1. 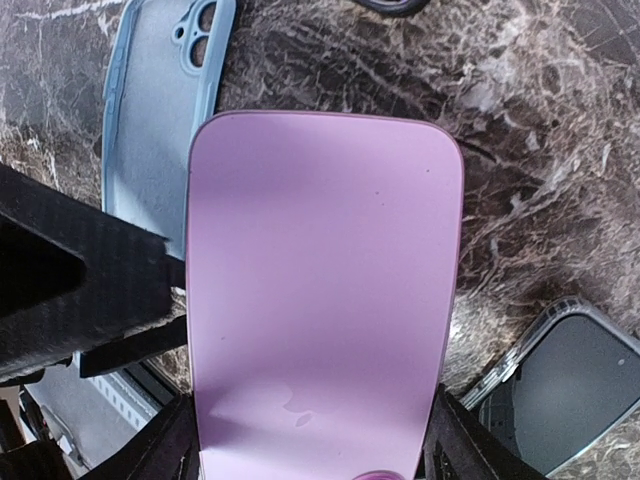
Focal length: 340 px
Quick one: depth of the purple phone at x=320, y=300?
3.3 inches
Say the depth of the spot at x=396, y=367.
3.3 inches
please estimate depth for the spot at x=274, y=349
3.3 inches
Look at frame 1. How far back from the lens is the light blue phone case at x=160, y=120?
6.3 inches
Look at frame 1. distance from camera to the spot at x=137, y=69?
6.2 inches
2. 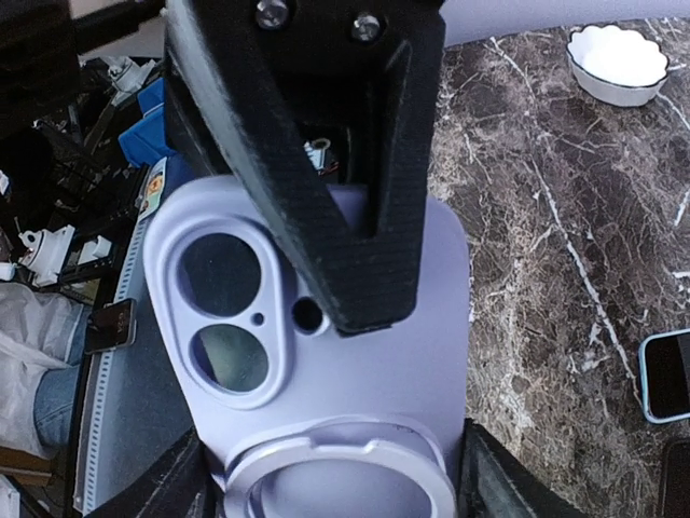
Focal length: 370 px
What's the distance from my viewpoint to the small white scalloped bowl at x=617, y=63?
13.5 inches
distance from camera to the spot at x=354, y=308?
2.4 inches
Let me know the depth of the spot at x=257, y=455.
2.7 inches
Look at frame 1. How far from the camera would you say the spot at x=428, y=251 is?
3.2 inches
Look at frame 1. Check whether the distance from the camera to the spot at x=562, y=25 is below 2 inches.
no
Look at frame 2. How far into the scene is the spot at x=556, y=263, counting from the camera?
12.1 inches
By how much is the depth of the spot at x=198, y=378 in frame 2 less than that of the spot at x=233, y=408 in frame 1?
0.9 inches
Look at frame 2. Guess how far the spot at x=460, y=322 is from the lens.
3.1 inches
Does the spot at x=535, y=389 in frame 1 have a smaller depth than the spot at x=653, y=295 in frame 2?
yes
